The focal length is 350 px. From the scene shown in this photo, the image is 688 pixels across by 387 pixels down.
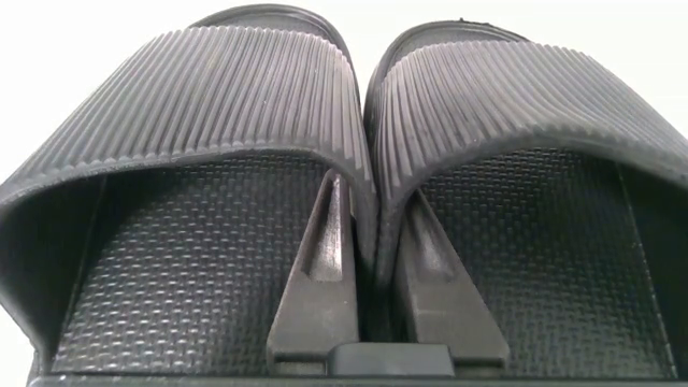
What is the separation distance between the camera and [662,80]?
0.213m

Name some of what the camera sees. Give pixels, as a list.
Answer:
- black slippers (215, 108)

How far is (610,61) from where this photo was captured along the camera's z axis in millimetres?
221

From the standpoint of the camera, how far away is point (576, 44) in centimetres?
22.7

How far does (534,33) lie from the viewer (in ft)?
0.754
